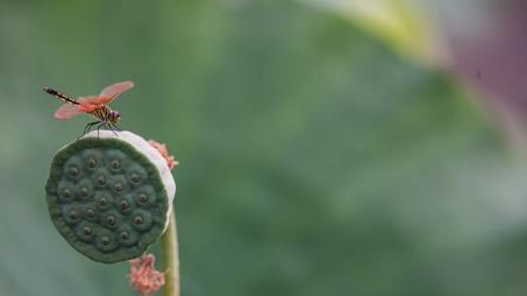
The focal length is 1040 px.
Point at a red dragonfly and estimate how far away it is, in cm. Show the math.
Position in the image: (93, 105)
Edges: (56, 110), (133, 85)
Apparent span = √((133 - 56)² + (110 - 85)²) = 81 px
Actual span ≈ 4.9 cm
Depth = focal length · actual span / apparent span = 1040 · 4.9 / 81 = 62.9 cm
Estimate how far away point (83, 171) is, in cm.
64.3
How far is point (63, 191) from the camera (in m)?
0.65
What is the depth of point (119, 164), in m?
0.64
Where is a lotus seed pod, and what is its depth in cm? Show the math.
Position in the image: (109, 195)
Edges: (85, 135), (135, 256)
Apparent span = √((135 - 85)² + (256 - 135)²) = 131 px
Actual span ≈ 8.1 cm
Depth = focal length · actual span / apparent span = 1040 · 8.1 / 131 = 64.3 cm
